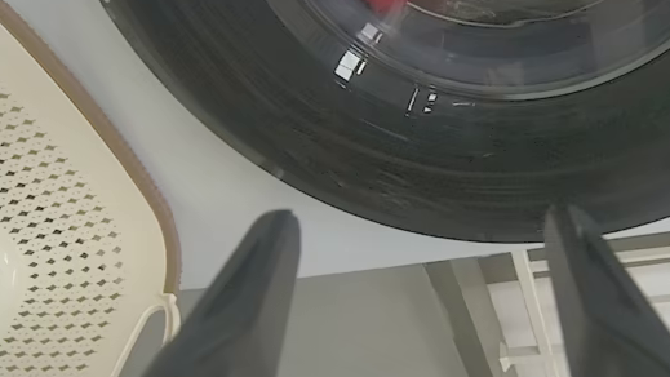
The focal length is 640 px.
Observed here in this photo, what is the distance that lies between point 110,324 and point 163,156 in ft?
0.438

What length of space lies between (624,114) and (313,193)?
0.211m

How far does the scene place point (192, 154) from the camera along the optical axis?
1.663 feet

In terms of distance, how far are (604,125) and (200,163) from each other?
30.5 cm

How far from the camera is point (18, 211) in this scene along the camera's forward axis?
543 millimetres

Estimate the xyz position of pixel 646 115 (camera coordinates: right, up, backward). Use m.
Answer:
(0.190, 0.043, -0.361)

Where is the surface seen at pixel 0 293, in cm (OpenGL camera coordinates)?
(-26.4, -8.3, -54.7)

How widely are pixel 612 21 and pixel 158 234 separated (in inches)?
15.05

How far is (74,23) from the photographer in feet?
1.491

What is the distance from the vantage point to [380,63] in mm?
410

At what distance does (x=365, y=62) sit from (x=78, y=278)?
31.0 centimetres

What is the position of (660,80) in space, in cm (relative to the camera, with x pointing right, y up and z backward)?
(19.5, 6.3, -35.1)

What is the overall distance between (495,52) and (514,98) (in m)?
0.041

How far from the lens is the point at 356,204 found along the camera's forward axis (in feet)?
1.435

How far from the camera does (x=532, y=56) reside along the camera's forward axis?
1.291 ft

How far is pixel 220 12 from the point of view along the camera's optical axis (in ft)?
1.251

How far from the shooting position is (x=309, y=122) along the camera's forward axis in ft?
1.353

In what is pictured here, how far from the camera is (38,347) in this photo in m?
0.524
